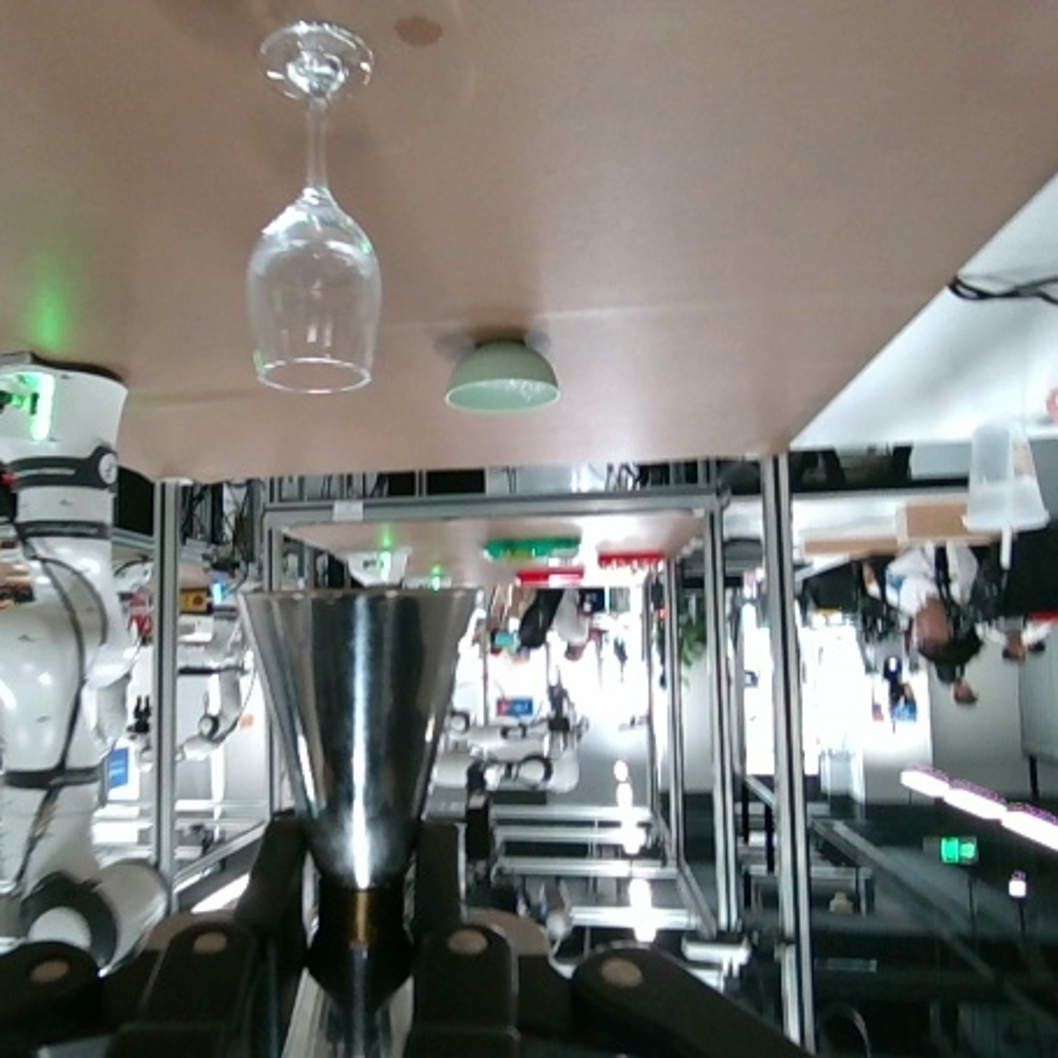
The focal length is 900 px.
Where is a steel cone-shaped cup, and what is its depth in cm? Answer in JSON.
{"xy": [354, 663], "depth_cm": 13.6}
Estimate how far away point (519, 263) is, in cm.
82.9
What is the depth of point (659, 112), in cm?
59.4
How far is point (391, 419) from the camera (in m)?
1.38
